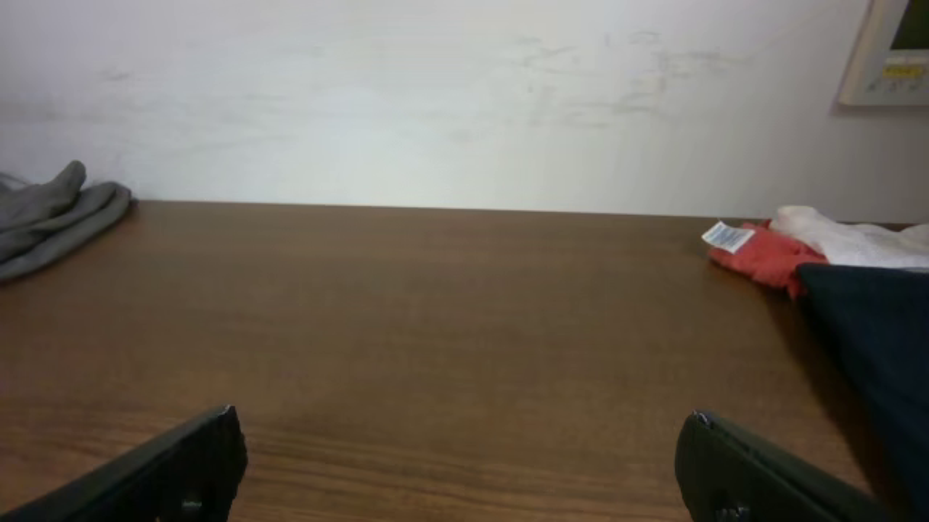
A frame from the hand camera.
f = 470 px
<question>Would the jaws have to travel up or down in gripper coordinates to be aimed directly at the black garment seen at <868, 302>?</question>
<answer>down</answer>
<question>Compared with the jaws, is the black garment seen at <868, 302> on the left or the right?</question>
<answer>right</answer>
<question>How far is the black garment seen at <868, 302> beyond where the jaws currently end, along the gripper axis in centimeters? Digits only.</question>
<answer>25.4</answer>
